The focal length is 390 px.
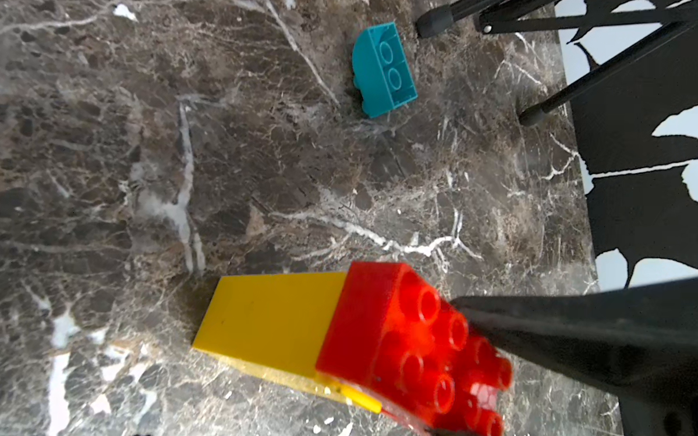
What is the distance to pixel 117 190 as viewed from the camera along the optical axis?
144 millimetres

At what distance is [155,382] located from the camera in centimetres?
14.5

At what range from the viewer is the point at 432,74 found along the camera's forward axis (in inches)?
13.48

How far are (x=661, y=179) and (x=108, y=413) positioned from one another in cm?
75.8

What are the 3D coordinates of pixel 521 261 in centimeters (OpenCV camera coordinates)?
(17.5, 4.3, 43.1)

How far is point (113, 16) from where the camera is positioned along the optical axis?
15.1cm

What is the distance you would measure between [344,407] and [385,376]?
0.14 m

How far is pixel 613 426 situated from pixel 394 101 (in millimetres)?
578

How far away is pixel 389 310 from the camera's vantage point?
0.331 ft

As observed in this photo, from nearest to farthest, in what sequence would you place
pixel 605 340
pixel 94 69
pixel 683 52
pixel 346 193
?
1. pixel 605 340
2. pixel 94 69
3. pixel 346 193
4. pixel 683 52

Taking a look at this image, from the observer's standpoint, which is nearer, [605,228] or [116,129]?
[116,129]

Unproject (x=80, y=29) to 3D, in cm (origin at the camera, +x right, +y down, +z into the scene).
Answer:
(-10.4, -6.9, 14.1)

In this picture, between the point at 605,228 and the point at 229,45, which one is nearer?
the point at 229,45

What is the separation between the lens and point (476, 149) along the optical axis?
38.7 cm

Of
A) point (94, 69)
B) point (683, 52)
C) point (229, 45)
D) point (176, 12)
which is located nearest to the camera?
point (94, 69)

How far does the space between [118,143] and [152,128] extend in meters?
0.02

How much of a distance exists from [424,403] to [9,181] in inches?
5.72

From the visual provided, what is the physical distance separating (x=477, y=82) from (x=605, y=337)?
0.34 metres

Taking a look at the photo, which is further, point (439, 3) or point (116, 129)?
point (439, 3)

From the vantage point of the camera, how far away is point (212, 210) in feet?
0.57

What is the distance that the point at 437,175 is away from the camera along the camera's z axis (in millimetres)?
327

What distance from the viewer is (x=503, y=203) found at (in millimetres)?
416

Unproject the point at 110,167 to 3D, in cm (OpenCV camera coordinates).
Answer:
(-9.3, -1.8, 14.3)
